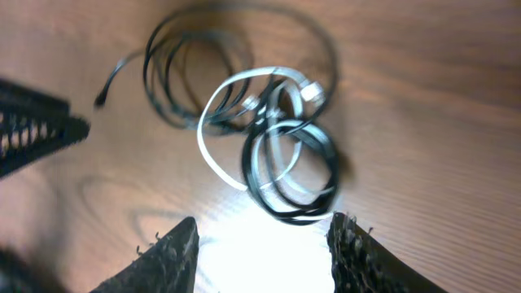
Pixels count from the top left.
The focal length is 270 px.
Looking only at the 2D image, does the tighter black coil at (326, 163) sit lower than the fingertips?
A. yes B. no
B.
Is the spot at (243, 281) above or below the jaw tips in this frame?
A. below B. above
A.
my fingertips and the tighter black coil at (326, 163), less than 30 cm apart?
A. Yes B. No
A.
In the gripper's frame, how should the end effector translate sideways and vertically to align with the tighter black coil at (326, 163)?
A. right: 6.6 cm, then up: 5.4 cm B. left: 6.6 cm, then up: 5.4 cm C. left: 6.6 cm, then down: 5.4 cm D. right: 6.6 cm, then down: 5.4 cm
D.
